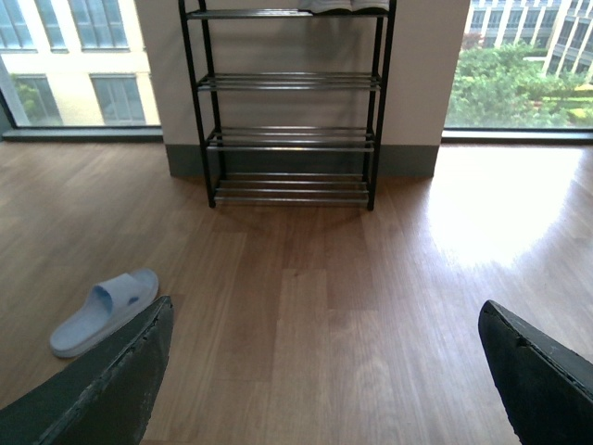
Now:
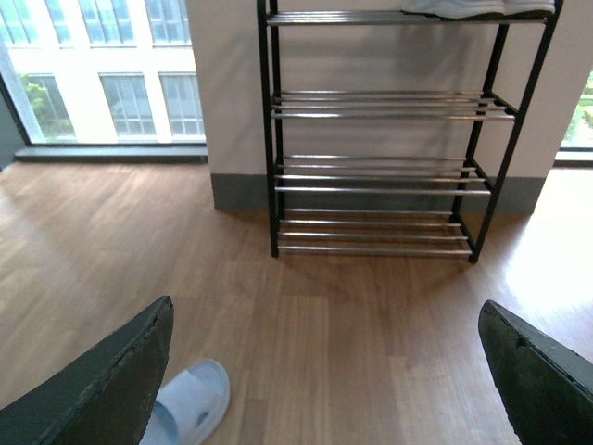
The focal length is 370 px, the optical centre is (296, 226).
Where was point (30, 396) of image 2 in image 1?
on the gripper
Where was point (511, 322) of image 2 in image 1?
on the gripper
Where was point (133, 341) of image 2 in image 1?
on the gripper
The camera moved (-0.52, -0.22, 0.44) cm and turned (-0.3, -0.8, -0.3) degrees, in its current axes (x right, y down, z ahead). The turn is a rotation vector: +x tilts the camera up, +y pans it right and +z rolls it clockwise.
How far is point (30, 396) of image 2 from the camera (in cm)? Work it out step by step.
Same point in image 1: it moves with the camera, so can't triangulate
Depth by eye: about 6.3 cm
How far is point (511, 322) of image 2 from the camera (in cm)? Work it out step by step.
Same point in image 1: it moves with the camera, so can't triangulate
Depth by eye: about 8.7 cm
